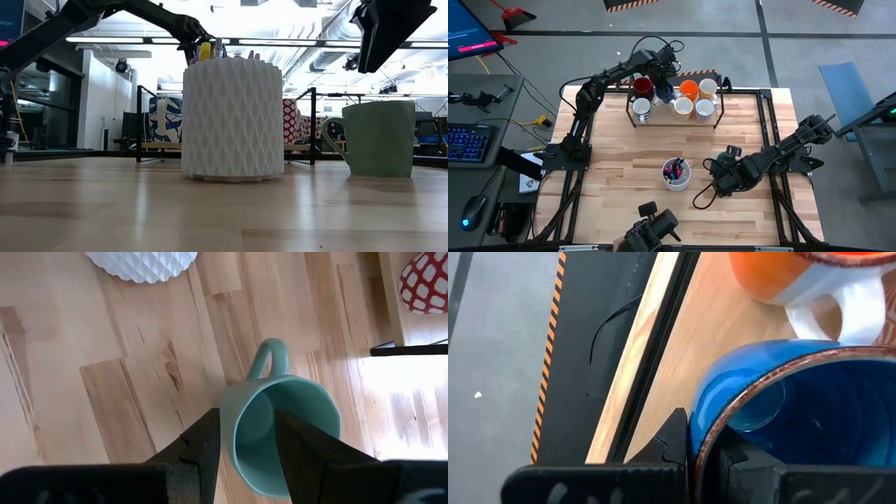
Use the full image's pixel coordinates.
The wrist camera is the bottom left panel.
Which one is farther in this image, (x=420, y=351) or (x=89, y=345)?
(x=420, y=351)

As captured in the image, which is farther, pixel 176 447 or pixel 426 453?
pixel 426 453

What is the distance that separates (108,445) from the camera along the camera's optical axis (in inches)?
8.55

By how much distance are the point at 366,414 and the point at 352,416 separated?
24mm

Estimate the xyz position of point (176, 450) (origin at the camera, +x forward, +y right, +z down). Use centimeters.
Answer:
(6.4, -1.5, 2.0)

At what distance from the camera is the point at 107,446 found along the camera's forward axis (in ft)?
0.711

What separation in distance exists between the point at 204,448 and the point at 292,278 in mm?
259

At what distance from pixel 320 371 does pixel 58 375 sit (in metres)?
0.282

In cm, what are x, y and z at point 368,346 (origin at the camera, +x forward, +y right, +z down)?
(30.3, 18.8, -4.3)

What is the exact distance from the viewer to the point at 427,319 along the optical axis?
269 millimetres

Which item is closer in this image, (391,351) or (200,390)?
(200,390)

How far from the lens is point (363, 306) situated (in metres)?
0.299

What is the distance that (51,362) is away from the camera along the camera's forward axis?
0.202 meters

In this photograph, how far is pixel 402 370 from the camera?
0.321m

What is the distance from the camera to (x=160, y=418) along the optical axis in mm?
230

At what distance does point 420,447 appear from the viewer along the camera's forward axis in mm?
336

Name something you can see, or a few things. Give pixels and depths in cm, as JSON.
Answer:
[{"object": "green mug", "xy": [255, 424], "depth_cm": 24.9}, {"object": "red-and-white patterned mug", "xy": [423, 281], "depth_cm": 22.5}]

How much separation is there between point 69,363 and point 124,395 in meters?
0.056
